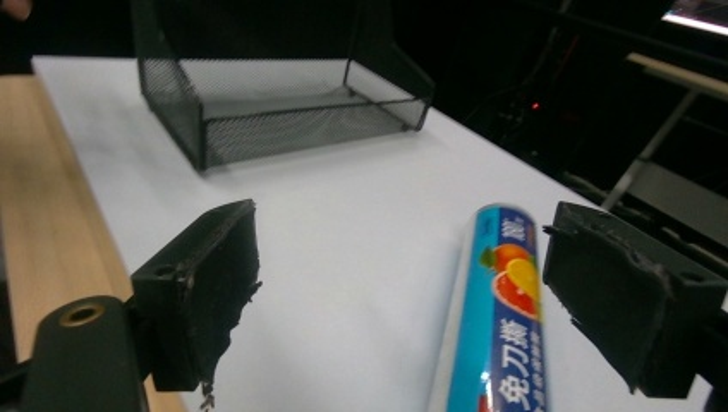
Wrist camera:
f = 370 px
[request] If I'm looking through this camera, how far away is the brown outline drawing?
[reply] I can't tell, because I don't see any brown outline drawing.
[request] Does this frame include the roll? (yes/no)
[reply] yes
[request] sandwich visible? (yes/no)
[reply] no
